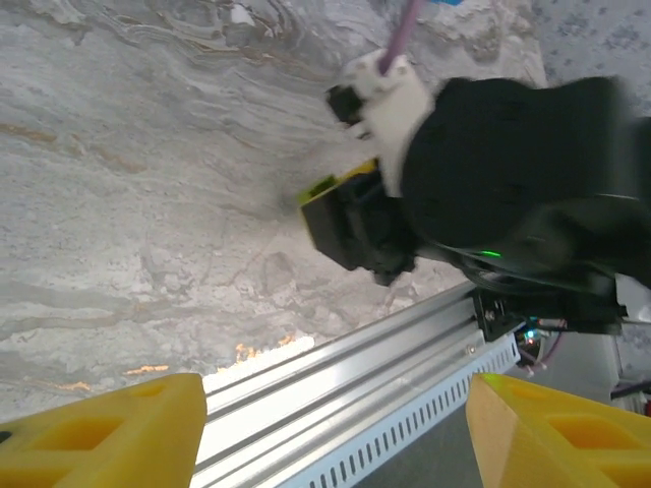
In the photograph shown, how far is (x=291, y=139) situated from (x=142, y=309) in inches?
7.34

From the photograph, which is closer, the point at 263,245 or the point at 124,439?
the point at 124,439

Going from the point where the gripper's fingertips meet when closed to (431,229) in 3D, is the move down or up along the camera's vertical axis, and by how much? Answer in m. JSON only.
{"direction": "up", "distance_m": 0.040}

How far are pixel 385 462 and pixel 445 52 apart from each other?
48.6 cm

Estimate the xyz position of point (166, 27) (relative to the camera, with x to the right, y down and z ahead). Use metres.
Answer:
(-0.123, -0.163, 0.296)

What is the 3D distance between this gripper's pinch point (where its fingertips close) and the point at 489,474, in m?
0.036

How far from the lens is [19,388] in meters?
0.224

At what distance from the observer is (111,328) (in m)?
0.255

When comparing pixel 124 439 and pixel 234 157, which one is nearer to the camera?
pixel 124 439

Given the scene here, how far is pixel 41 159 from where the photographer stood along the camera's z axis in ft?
0.792

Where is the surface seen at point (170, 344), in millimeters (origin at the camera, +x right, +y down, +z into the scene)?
(-111, 69, 276)

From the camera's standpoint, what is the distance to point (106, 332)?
9.95 inches

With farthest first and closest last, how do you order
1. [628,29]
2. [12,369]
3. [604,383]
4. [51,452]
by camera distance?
[604,383] > [628,29] > [12,369] > [51,452]

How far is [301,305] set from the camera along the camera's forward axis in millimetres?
343

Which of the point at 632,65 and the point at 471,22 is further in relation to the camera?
the point at 632,65

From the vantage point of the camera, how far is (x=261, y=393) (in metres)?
0.313

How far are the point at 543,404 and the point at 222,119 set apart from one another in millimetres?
304

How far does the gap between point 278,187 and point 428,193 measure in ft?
0.722

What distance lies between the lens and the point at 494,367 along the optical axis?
50.6cm

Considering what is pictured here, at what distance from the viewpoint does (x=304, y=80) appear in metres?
0.371

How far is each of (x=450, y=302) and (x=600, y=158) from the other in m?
0.379

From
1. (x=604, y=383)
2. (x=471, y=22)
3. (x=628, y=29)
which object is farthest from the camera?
(x=604, y=383)

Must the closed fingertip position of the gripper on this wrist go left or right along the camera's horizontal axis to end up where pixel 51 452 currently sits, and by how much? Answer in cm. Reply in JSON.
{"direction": "left", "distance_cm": 4.3}

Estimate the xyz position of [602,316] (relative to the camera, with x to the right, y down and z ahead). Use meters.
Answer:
(0.296, 0.078, 0.429)

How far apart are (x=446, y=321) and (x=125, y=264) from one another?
34.0 cm

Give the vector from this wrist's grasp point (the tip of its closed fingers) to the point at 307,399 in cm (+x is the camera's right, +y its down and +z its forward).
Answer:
(-2.1, 9.6, 24.4)

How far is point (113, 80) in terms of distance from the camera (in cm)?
27.1
